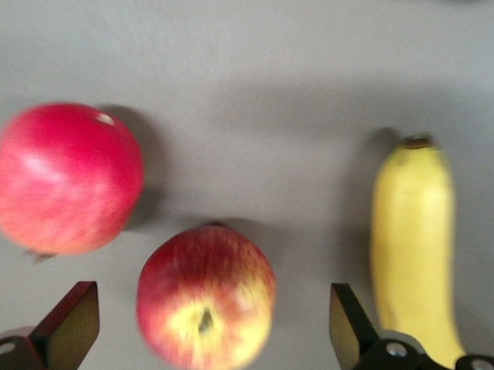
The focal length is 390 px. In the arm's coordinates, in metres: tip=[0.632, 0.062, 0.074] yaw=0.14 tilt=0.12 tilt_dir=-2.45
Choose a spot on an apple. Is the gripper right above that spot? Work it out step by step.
Apple: pixel (206, 299)
Spot straight below the gripper: (219, 285)
Gap right in the picture ≈ -0.006 m
Gap up in the picture ≈ -0.006 m
Picture right, in the arm's axes = (cos(yaw), sin(yaw)) = (cos(0.14), sin(0.14)) = (0.990, 0.140)
Picture up, in the arm's axes = (-sin(yaw), cos(yaw)) = (-0.140, 0.990)
Move = gap right * picture right + gap up * picture up = -0.006 * (0.990, 0.140) + (-0.006) * (-0.140, 0.990) = (-0.005, -0.007) m
Target = tip + move = (0.632, 0.062) + (-0.005, -0.007) = (0.627, 0.055) m
Length of the move = sqrt((-0.005)^2 + (-0.007)^2) = 0.009 m
Lined up (within 0.02 m)? 0.009 < 0.02, so yes
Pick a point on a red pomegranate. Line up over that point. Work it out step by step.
Red pomegranate: pixel (64, 175)
Spot straight below the gripper: (219, 285)
Gap right in the picture ≈ -0.067 m
Gap up in the picture ≈ 0.053 m
Picture right, in the arm's axes = (cos(yaw), sin(yaw)) = (cos(0.14), sin(0.14)) = (0.990, 0.140)
Picture up, in the arm's axes = (-sin(yaw), cos(yaw)) = (-0.140, 0.990)
Move = gap right * picture right + gap up * picture up = -0.067 * (0.990, 0.140) + 0.053 * (-0.140, 0.990) = (-0.074, 0.043) m
Target = tip + move = (0.632, 0.062) + (-0.074, 0.043) = (0.558, 0.105) m
Length of the move = sqrt((-0.074)^2 + 0.043^2) = 0.086 m
Lined up to begin with (within 0.02 m)? 0.086 >= 0.02, so no
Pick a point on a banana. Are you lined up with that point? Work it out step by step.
Banana: pixel (413, 253)
Spot straight below the gripper: (219, 285)
Gap right in the picture ≈ 0.094 m
Gap up in the picture ≈ 0.007 m
Picture right, in the arm's axes = (cos(yaw), sin(yaw)) = (cos(0.14), sin(0.14)) = (0.990, 0.140)
Picture up, in the arm's axes = (-sin(yaw), cos(yaw)) = (-0.140, 0.990)
Move = gap right * picture right + gap up * picture up = 0.094 * (0.990, 0.140) + 0.007 * (-0.140, 0.990) = (0.092, 0.020) m
Target = tip + move = (0.632, 0.062) + (0.092, 0.020) = (0.724, 0.082) m
Length of the move = sqrt(0.092^2 + 0.020^2) = 0.094 m
Lined up (within 0.02 m)? 0.094 >= 0.02, so no
